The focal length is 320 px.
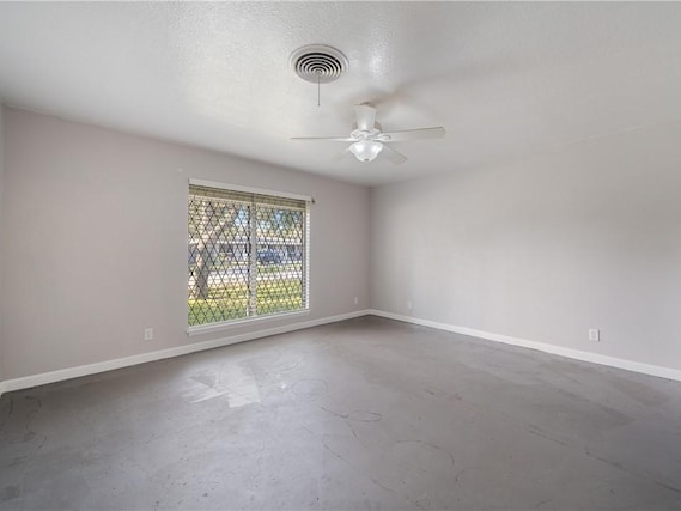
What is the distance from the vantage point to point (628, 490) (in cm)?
159

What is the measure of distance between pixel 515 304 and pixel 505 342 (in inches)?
20.3

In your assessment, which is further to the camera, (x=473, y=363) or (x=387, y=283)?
(x=387, y=283)

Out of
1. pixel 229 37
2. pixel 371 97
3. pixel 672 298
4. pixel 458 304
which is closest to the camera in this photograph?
pixel 229 37

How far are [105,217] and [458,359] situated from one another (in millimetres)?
3949

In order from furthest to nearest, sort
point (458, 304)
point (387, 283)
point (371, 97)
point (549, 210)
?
point (387, 283) → point (458, 304) → point (549, 210) → point (371, 97)

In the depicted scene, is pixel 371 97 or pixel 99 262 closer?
pixel 371 97

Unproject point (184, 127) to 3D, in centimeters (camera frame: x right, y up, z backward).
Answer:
(-151, 125, -320)

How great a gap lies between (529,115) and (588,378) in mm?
2501

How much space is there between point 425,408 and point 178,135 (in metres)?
3.51

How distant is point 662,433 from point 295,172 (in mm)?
4606

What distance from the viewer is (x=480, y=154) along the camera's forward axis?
3951mm

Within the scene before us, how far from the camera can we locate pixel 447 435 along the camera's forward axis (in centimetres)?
210

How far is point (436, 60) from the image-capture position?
203 centimetres

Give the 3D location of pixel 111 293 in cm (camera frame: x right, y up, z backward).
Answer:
(-227, -38, -329)

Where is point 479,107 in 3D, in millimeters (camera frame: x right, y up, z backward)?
(1165, 1242, -2668)

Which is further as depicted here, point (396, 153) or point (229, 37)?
point (396, 153)

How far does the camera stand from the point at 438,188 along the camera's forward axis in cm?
491

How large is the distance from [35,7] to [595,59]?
3169 millimetres

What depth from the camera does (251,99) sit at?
260 centimetres

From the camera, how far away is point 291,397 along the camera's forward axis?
265 cm

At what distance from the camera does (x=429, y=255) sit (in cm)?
507

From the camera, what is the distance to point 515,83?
2.29m
